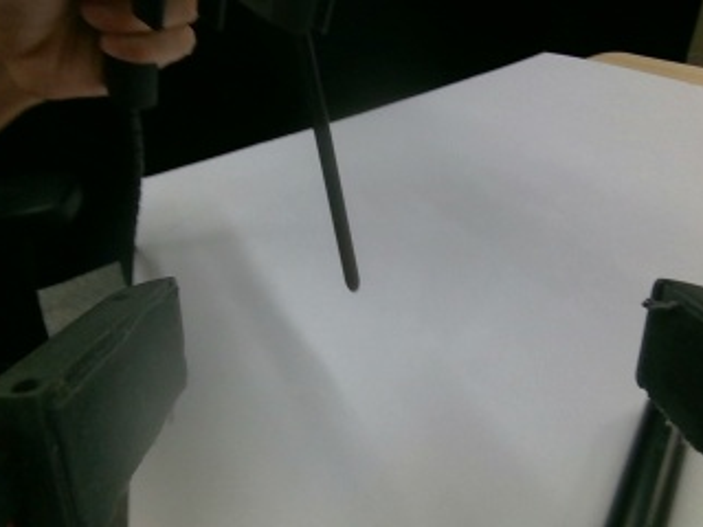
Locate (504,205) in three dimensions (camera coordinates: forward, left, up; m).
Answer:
(0.324, -0.105, 0.040)

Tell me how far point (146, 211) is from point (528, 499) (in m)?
0.38

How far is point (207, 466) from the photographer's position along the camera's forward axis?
209mm

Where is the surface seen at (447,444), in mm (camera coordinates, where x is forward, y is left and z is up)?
(194, -39, -74)

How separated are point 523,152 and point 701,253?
0.16 m

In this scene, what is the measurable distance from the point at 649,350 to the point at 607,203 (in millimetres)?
249

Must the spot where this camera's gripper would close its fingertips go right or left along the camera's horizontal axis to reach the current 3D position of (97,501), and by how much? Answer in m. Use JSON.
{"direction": "left", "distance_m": 0.046}

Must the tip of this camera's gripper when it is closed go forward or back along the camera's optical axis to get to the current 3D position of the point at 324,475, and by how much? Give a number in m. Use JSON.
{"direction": "forward", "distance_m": 0.083}

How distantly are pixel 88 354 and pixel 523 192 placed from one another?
315mm

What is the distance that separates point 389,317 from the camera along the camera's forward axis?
26.0cm

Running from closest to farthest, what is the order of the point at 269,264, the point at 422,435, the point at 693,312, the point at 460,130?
the point at 693,312 → the point at 422,435 → the point at 269,264 → the point at 460,130

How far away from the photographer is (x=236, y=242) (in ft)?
1.17

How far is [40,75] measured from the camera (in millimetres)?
227

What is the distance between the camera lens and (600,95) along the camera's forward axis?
437 mm

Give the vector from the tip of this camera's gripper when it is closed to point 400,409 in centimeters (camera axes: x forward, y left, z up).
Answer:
(10.0, -1.0, -5.9)

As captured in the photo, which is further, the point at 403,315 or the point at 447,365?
the point at 403,315

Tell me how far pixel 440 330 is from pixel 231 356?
0.11 metres

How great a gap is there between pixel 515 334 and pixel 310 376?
103 millimetres

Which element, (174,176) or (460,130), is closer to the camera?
(460,130)

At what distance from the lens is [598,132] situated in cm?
37.8

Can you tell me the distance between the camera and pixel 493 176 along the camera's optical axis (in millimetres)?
358

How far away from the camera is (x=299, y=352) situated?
0.25 meters

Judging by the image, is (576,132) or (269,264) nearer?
(269,264)

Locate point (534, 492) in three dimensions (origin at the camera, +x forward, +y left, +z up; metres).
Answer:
(0.171, -0.067, -0.084)

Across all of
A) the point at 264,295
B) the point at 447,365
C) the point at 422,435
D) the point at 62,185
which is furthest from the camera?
the point at 62,185

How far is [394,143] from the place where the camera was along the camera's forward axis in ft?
1.45

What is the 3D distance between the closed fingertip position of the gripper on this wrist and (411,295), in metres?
0.16
